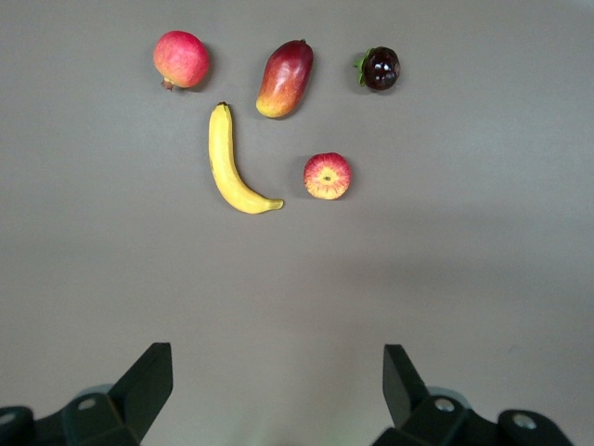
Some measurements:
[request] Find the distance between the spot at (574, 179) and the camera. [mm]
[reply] Around 593 mm.
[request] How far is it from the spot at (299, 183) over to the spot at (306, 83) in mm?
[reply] Approximately 160 mm.
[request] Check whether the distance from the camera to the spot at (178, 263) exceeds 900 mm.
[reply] No
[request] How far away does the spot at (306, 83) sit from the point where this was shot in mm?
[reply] Somewhere near 559 mm.
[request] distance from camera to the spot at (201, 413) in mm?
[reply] Somewhere near 696 mm.
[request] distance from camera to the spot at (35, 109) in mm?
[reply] Maybe 607 mm.
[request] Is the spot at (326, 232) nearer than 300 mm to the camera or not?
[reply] No
